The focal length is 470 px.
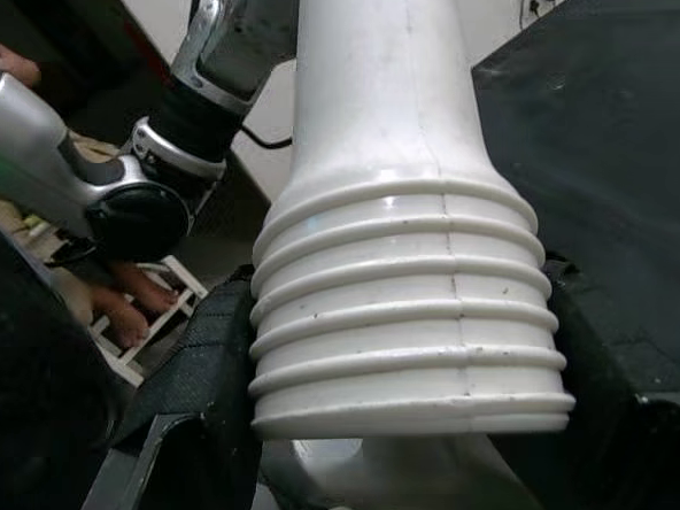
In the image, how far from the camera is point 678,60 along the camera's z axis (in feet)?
1.060

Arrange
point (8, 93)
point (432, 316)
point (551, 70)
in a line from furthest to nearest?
point (551, 70) > point (8, 93) > point (432, 316)

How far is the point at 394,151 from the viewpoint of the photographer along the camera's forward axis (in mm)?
69

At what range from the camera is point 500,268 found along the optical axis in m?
0.065

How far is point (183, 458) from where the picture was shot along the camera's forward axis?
62 millimetres

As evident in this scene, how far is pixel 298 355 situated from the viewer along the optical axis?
0.065 metres

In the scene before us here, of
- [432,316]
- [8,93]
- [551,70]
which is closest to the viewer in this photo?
[432,316]

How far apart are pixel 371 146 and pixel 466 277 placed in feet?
0.080

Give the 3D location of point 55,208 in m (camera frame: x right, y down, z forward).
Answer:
(-0.194, -0.032, 0.316)

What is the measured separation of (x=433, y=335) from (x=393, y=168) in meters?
0.025

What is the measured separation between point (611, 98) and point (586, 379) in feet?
1.083

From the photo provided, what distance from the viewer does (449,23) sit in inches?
3.33

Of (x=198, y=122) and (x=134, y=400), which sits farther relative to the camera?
(x=198, y=122)

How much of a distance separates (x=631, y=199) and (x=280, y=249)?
244mm

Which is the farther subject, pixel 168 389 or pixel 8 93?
pixel 8 93

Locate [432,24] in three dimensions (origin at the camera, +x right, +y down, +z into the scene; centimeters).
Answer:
(1.6, -4.0, 8.1)

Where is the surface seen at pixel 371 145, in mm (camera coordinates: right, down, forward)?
(5, -17, 71)

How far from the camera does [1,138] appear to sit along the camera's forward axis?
276 millimetres

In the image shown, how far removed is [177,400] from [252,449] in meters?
0.018

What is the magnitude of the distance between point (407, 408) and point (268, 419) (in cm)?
2.2

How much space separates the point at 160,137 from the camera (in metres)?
0.322

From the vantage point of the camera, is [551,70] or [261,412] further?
[551,70]

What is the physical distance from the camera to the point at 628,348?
6.5 cm
